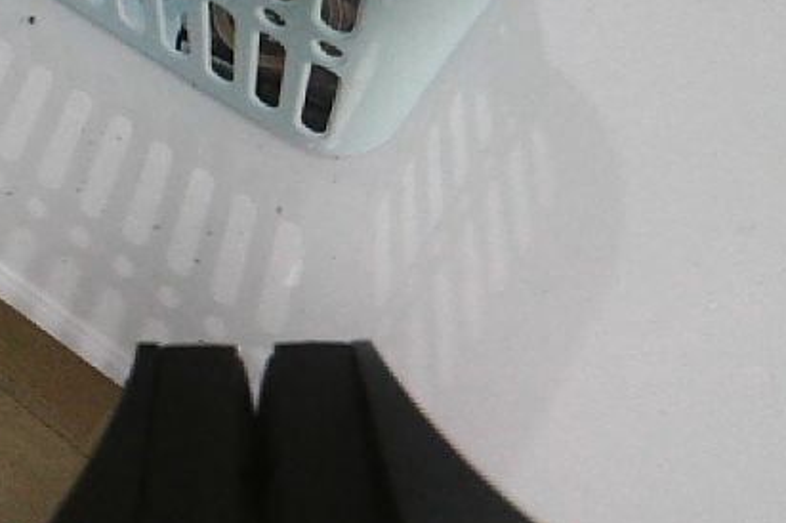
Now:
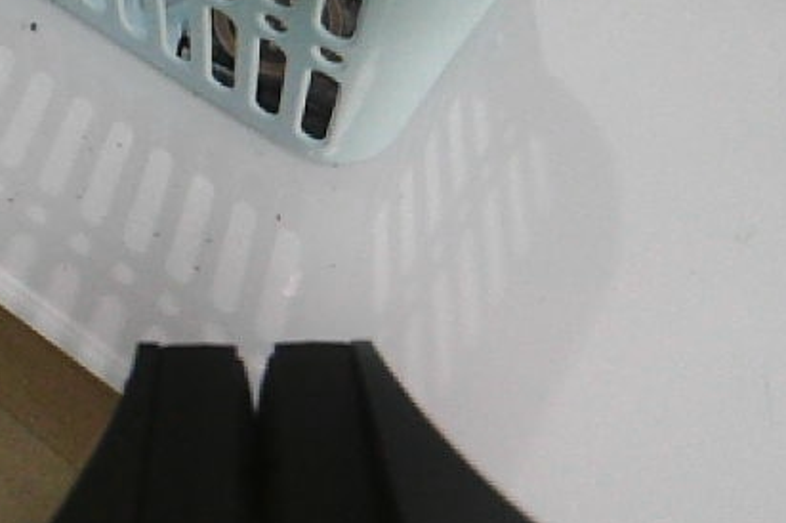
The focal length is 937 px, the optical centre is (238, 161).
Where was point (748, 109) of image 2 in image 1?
[751, 100]
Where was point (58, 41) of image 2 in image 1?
[56, 34]
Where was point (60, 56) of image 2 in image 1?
[58, 49]
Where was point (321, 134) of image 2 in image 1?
[321, 127]
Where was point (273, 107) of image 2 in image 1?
[273, 100]
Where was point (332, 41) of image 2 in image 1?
[332, 34]
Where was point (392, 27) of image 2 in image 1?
[391, 22]
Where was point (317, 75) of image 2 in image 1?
[317, 68]
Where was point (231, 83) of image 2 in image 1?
[231, 76]
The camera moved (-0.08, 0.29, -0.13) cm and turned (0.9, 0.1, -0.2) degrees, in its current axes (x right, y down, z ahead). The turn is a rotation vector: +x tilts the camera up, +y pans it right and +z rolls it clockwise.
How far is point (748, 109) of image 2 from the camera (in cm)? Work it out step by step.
In image 1: (751, 100)
Lens distortion: small
Without the rotation = (751, 100) rotated by (-0.9, -0.1, 0.2) degrees = (749, 117)
Parallax in y = 117 - 109 = 8 px, too small to triangulate
Estimated depth ≈ 38.7 cm
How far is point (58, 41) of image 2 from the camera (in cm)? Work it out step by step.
In image 1: (56, 34)
Lens distortion: small
Without the rotation = (56, 34) rotated by (-0.9, -0.1, 0.2) degrees = (55, 48)
Parallax in y = 48 - 41 = 7 px, too small to triangulate
Estimated depth ≈ 38.1 cm
